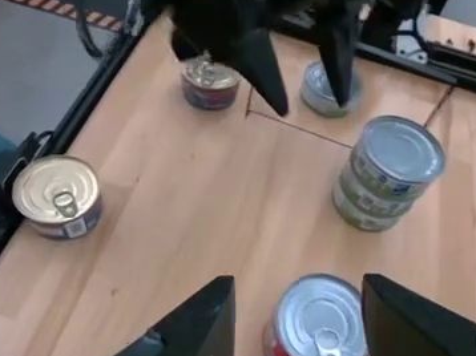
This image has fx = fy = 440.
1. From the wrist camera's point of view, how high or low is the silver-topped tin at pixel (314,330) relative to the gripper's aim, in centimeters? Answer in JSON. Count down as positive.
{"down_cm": 14.8}
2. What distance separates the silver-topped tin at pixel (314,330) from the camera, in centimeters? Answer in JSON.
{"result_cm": 34.8}
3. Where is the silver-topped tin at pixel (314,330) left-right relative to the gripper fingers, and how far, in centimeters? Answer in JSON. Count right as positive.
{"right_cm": 3.9}
